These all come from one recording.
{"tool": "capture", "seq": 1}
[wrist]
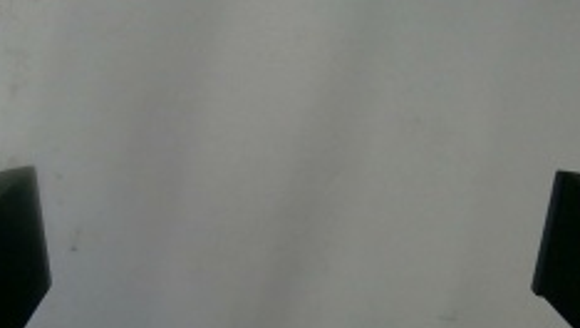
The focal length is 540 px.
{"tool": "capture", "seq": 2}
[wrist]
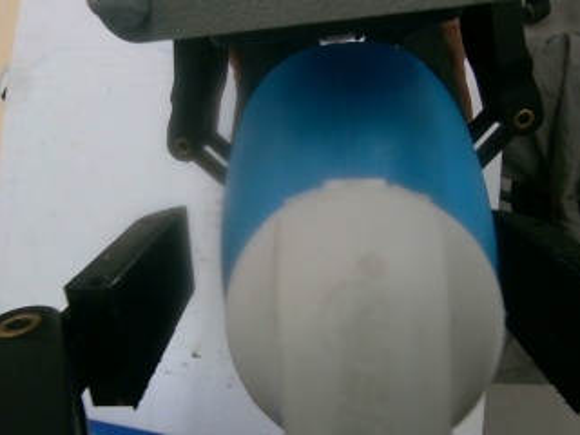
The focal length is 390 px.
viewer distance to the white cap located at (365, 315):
40 mm
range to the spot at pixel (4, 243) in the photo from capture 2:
409 mm
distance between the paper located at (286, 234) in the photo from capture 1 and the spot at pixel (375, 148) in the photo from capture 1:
51 mm
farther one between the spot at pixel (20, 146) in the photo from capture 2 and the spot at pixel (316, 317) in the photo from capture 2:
The spot at pixel (20, 146) in the photo from capture 2
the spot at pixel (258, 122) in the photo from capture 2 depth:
65 mm
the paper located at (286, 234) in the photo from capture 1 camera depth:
223 mm
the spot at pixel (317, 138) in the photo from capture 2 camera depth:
69 mm
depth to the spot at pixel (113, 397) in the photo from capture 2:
95 mm
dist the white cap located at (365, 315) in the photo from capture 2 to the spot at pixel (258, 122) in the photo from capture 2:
38 mm
